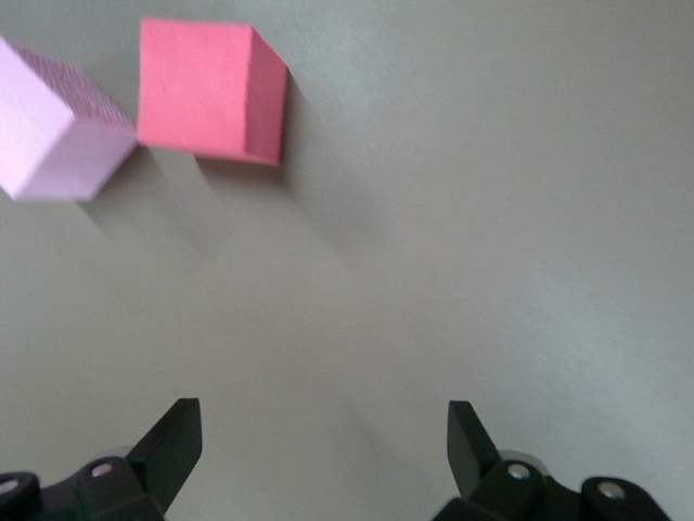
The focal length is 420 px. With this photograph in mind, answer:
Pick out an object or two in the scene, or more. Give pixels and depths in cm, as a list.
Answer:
- red block [207,93]: 21.2 cm
- pink block [54,137]: 22.5 cm

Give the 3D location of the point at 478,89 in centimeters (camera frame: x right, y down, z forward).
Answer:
(7.6, -10.4, 24.9)

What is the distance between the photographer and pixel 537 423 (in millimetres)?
275

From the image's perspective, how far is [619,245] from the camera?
0.251 m

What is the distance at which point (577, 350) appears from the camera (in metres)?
0.264

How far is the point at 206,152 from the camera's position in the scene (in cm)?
22.7

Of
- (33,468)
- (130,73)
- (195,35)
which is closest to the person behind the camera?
(195,35)

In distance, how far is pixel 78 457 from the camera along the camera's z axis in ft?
1.073

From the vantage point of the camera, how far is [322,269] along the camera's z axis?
0.910 ft

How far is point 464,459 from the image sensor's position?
127 millimetres

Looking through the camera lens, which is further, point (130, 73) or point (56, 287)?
point (56, 287)

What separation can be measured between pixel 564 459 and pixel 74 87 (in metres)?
0.388

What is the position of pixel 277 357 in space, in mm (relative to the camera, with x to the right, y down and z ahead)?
(-51, 64, 291)

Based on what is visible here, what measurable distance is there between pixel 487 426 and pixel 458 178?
16.4 centimetres

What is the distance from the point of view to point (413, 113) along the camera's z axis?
256 mm

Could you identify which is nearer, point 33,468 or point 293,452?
point 293,452

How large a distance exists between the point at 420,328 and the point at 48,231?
0.895 ft

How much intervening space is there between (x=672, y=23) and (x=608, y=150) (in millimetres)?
72
